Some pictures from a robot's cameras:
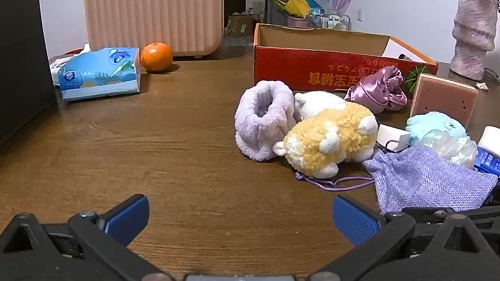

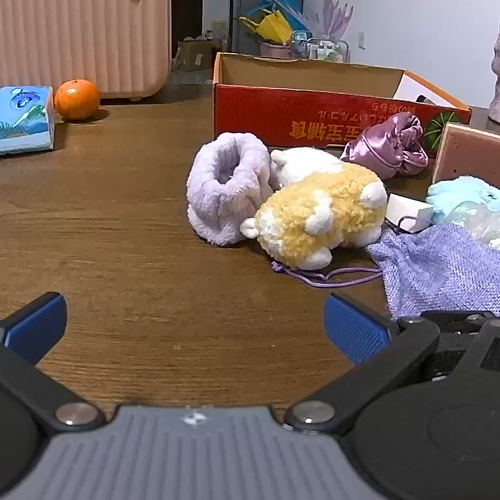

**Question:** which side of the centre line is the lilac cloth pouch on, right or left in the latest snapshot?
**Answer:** right

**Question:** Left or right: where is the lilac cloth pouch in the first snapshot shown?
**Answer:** right

